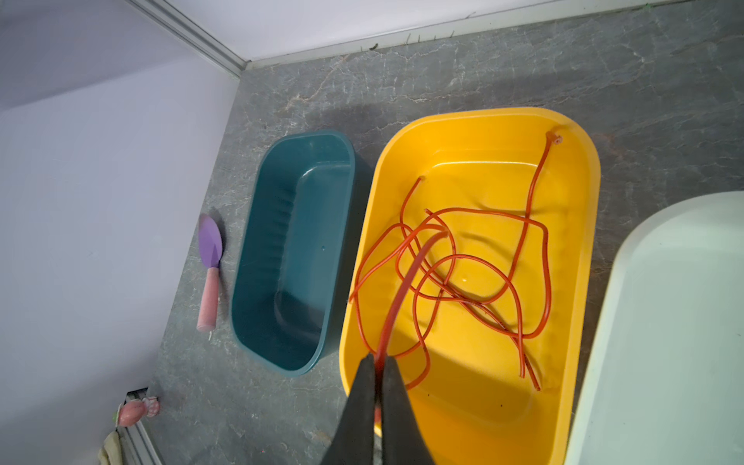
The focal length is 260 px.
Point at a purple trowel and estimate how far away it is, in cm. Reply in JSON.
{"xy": [210, 239], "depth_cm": 49.4}
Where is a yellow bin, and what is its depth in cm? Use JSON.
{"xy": [486, 420], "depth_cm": 21.5}
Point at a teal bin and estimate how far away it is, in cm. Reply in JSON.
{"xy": [306, 218], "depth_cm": 37.3}
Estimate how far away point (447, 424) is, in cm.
21.7
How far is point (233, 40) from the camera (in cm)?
52.7
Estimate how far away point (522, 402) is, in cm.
20.6
